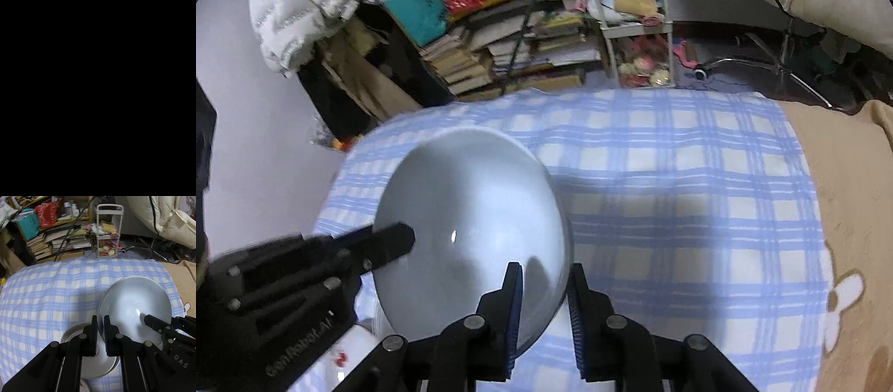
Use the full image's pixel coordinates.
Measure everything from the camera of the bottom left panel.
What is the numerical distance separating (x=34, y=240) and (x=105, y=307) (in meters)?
0.961

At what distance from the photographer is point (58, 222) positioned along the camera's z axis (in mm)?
584

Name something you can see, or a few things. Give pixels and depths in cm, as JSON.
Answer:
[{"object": "cluttered bookshelf", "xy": [60, 239], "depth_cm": 74.8}, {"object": "white bowl", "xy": [134, 307], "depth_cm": 15.3}, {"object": "white trolley", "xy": [108, 230], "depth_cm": 60.2}, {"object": "blue checked cloth", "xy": [49, 294], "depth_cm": 27.4}]

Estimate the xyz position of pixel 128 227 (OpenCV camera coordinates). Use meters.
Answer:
(0.390, -0.869, 0.937)

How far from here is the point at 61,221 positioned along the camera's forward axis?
0.591 m

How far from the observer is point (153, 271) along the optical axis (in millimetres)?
322

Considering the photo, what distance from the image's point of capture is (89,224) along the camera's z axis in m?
0.632

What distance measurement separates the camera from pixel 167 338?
7.7cm

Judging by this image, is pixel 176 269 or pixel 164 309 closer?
pixel 164 309

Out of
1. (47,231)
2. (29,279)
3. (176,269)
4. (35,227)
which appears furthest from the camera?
(47,231)

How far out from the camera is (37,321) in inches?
9.36

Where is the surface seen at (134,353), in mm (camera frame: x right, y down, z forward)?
(26, 43, 54)

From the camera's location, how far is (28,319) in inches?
9.51

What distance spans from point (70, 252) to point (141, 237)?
100.0 centimetres

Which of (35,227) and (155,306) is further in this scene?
(35,227)

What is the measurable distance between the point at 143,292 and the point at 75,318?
0.625ft

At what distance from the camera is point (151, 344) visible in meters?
0.060

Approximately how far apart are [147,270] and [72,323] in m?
0.332
